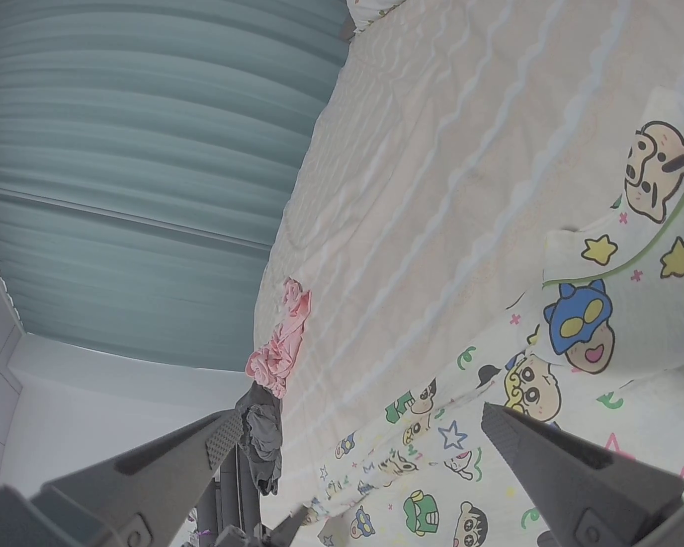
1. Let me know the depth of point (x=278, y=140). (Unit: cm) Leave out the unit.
130.9
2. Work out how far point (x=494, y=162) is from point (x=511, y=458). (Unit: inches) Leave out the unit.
9.4
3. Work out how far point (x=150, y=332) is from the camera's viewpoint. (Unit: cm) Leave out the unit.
194.8
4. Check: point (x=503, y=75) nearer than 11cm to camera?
No.
